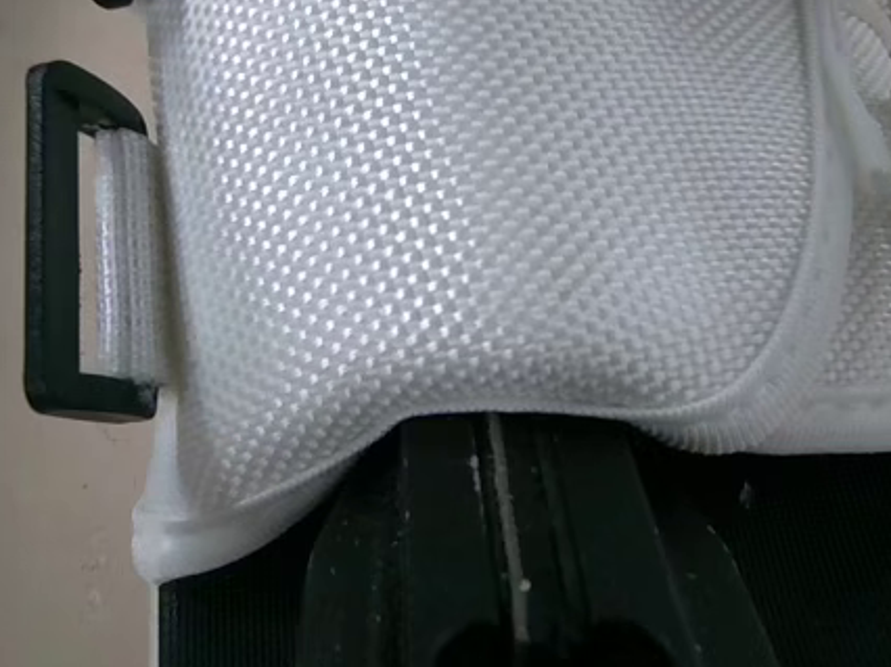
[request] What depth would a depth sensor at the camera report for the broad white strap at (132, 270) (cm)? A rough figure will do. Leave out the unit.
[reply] 8
